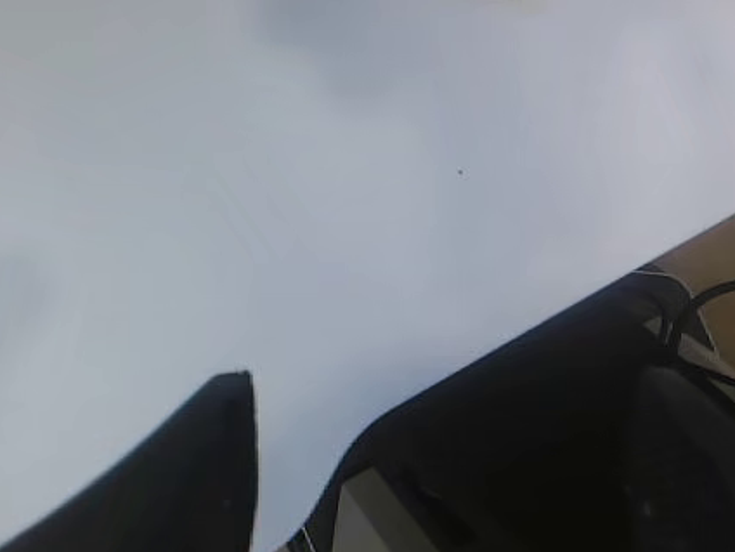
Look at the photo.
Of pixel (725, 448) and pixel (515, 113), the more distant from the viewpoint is pixel (515, 113).
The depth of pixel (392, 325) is 0.334 m.
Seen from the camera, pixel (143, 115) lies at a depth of 0.317 m.
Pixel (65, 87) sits 0.312 m from the camera.
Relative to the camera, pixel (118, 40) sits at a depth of 0.314 m.
